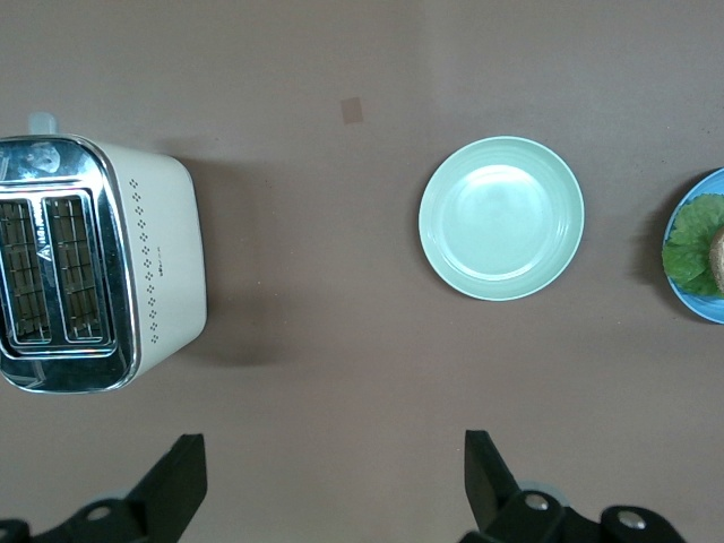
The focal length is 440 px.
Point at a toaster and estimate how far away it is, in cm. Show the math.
Position in the image: (104, 289)
Opposite edges: (102, 144), (102, 390)
Size in pixels = 390 - 144 = 246 px
Real size ≈ 23.7 cm
Distance from the camera = focal length × real size / size in pixels = 440 × 23.7 / 246 = 42.4 cm
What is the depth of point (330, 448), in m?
0.621
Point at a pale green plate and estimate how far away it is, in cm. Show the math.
Position in the image: (501, 208)
Opposite edges: (419, 218), (583, 218)
Size in pixels = 583 - 419 = 164 px
Real size ≈ 19.9 cm
Distance from the camera = focal length × real size / size in pixels = 440 × 19.9 / 164 = 53.4 cm
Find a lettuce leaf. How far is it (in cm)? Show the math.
Position in the image: (684, 255)
Opposite edges: (692, 199), (692, 293)
Size in pixels = 293 - 199 = 94 px
Real size ≈ 11.4 cm
Distance from the camera = focal length × real size / size in pixels = 440 × 11.4 / 94 = 53.4 cm
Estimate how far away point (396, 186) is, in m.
0.555
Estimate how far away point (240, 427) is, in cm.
62.5
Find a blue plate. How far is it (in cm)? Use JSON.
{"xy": [707, 306], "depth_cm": 54.1}
